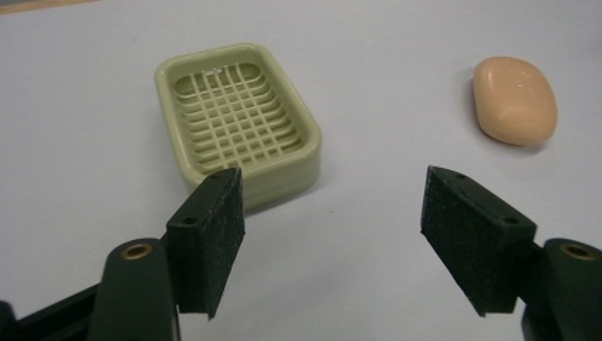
[request] Does the soap stretch wider than 0.9in?
[A] No [B] Yes
[reply] [B] Yes
[request] Distance, the dish located at (x=239, y=118) to the soap located at (x=514, y=98)?
[A] 13.6in [B] 4.6in [C] 7.9in [D] 2.7in
[reply] [C] 7.9in
[request] What's the depth of the dish in this frame?
[A] 5.9in [B] 8.5in
[reply] [B] 8.5in
